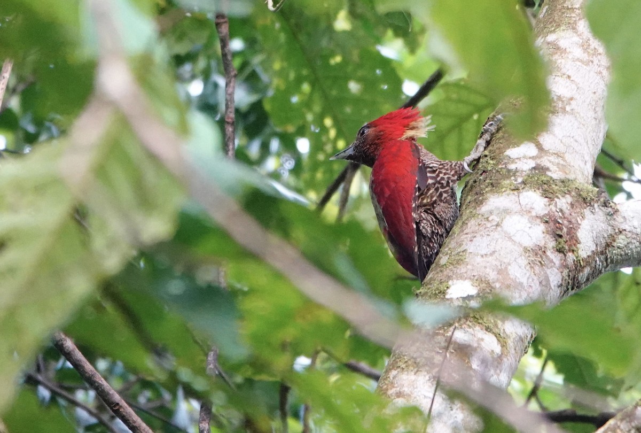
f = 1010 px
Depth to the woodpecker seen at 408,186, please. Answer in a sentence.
The camera sees the woodpecker seen at 408,186 at a depth of 112 centimeters.

